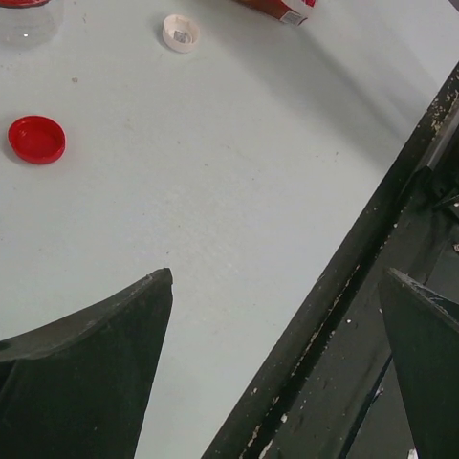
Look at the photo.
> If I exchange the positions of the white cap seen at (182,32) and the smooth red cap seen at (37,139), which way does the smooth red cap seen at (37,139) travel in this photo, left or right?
Right
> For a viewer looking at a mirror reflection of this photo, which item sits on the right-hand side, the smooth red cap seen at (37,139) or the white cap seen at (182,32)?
The smooth red cap
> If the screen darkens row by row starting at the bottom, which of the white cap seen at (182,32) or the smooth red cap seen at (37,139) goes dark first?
The smooth red cap
